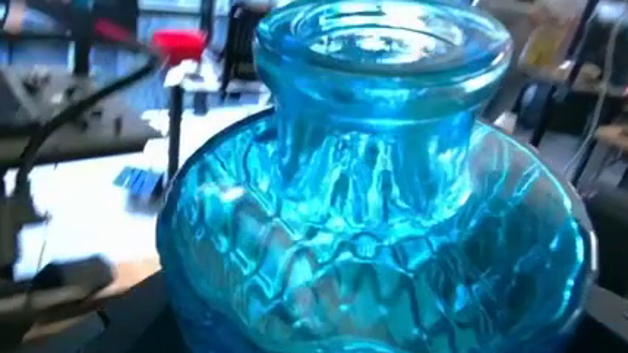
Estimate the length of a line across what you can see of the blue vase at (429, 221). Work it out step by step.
Physical span ≈ 6.3 cm
Opposite edges: (160, 219), (587, 223)
Span in the image = √((587 − 160)² + (223 − 219)²) = 427 px
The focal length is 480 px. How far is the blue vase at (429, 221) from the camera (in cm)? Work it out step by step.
Depth = focal length × physical span / span in the image = 480 × 6.3 / 427 = 7.1 cm
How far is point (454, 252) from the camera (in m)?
0.066
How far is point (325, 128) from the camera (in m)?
0.063
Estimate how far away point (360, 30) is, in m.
0.066
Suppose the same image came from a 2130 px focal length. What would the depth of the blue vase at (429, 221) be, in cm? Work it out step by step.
Depth = focal length × physical span / span in the image = 2130 × 6.3 / 427 = 31.4 cm
